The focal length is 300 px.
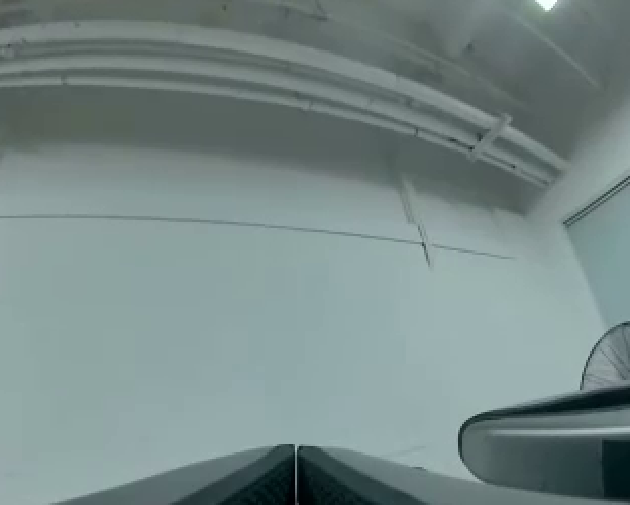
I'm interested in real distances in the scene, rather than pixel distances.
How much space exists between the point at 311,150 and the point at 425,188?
0.862 metres

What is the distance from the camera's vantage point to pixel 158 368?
0.986m

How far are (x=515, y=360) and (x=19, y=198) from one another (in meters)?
2.872

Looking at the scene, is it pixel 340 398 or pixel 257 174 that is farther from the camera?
pixel 257 174

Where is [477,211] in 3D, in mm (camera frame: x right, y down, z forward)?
(1281, -349, 2290)

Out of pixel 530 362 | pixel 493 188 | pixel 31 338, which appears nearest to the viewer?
pixel 31 338

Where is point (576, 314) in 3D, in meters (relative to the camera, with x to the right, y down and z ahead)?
(1.964, 0.394, 1.876)

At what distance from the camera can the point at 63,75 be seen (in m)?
1.148

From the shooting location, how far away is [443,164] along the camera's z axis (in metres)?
2.495

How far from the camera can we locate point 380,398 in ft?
3.957

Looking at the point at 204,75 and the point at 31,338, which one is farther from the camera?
the point at 204,75

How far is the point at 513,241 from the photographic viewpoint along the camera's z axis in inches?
89.55

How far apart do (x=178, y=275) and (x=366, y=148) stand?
1.639m

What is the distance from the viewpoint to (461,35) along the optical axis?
2206 millimetres

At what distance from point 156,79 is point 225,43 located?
0.383 meters

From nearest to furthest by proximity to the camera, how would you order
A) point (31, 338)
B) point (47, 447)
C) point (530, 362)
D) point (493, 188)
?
point (47, 447) < point (31, 338) < point (530, 362) < point (493, 188)

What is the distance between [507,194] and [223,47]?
2670 millimetres

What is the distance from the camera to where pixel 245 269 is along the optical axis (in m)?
1.337

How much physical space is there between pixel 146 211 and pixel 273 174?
741mm

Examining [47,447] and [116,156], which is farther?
[116,156]

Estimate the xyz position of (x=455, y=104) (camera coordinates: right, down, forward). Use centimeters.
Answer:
(82.6, -88.9, 167.5)

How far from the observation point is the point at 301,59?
1382 millimetres

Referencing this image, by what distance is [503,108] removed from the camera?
233.1 cm
